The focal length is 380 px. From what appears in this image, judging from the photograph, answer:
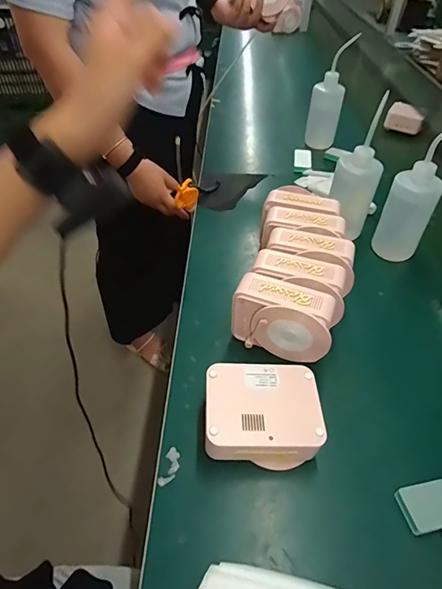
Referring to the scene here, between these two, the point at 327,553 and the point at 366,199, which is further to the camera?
the point at 366,199

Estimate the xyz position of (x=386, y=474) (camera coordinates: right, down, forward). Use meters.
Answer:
(0.224, 0.243, 0.510)

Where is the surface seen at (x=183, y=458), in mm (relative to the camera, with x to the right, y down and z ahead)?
(-43, 186, 427)

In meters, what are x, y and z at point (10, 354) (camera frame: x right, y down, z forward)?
(-0.776, 0.222, 1.395)

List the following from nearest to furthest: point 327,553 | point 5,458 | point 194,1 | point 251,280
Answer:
point 327,553 → point 251,280 → point 194,1 → point 5,458

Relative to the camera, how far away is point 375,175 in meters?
0.63

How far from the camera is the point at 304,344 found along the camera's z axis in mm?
485

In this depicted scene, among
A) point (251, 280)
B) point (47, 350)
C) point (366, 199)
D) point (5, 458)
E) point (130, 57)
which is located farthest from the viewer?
point (47, 350)

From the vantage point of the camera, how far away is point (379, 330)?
61.3 cm

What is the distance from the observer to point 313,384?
1.438 feet

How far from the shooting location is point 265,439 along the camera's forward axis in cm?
39.2

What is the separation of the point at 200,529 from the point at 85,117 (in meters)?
0.39

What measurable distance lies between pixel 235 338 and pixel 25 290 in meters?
1.19

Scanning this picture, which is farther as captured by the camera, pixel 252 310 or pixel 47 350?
pixel 47 350

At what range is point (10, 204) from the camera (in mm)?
293

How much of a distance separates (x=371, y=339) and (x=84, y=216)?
47.8cm

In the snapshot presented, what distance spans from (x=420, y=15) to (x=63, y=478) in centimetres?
269.8

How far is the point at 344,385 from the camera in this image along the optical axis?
1.989 feet

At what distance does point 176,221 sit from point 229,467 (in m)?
0.78

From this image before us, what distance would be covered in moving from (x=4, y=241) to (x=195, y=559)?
1.098 feet

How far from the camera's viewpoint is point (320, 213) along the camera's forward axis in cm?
59.9

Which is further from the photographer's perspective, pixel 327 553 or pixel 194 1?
pixel 194 1

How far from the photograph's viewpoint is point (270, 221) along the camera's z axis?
598 mm
